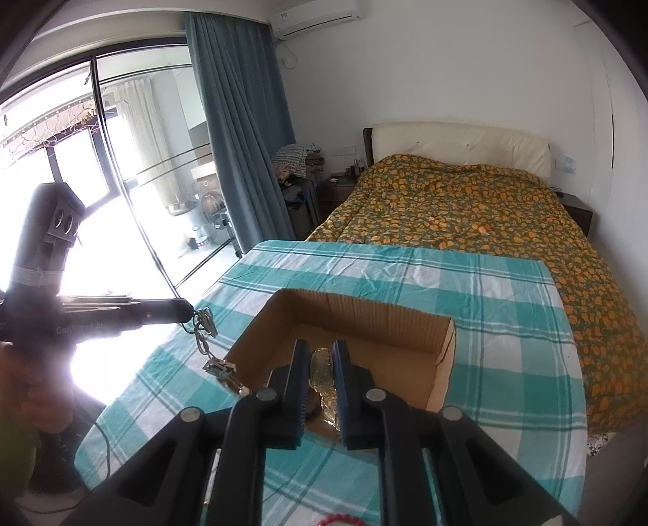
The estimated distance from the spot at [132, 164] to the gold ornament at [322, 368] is 3.21 m.
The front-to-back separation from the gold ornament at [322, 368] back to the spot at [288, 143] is 2.25 m.
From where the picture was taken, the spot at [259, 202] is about 1.80 m away.
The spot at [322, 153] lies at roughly 2.37 m from the camera.
